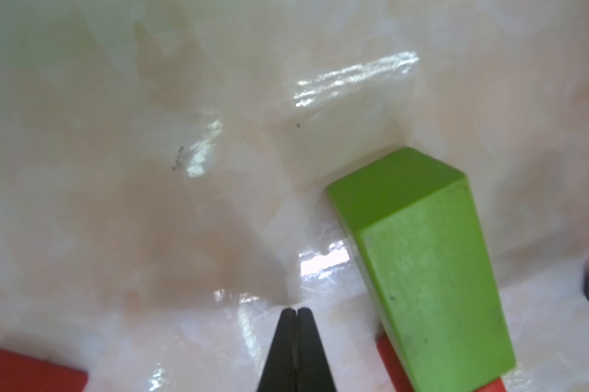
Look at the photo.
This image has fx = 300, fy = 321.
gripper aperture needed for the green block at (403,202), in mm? About 31 millimeters.
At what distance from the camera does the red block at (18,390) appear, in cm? About 8.7 centimeters from the camera.
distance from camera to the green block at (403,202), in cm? Around 7.1 centimeters.
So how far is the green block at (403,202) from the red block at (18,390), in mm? Straight line: 122 millimeters.
